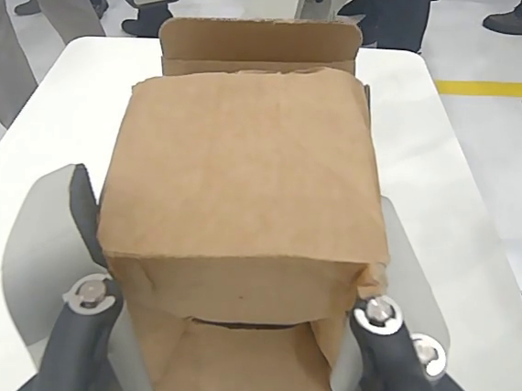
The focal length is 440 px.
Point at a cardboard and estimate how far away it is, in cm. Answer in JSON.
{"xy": [242, 233], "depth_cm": 9.8}
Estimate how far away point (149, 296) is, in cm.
11.0
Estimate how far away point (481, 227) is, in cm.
46.9
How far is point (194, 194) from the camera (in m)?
0.104
